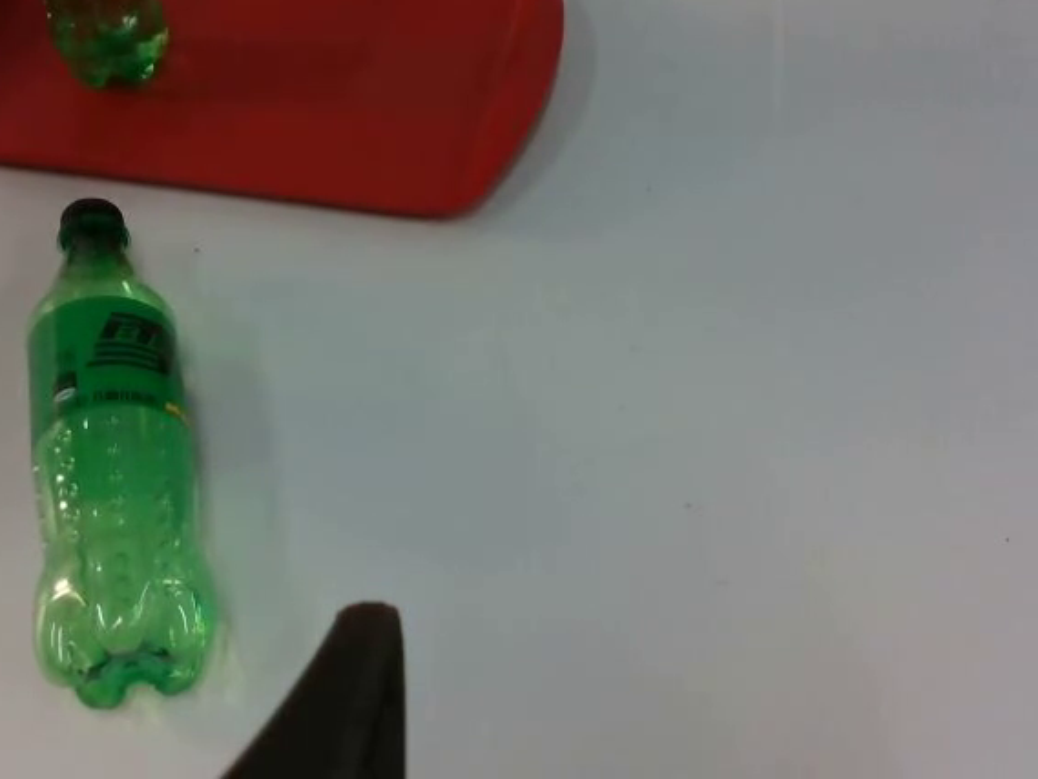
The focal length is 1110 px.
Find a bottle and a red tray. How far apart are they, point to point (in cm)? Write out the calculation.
Bottle: pixel (123, 592), depth ≈ 38.9 cm
Red tray: pixel (351, 68), depth ≈ 65.4 cm
Gap in the image plane ≈ 26.1 cm
Depth gap = 65.4 − 38.9 = 26.5 cm
Total distance = √(gap in the image plane² + depth gap²) = √(26.1² + 26.5²) = 37.2 cm
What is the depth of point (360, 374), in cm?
51.0
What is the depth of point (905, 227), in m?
0.57
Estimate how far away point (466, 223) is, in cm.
57.4
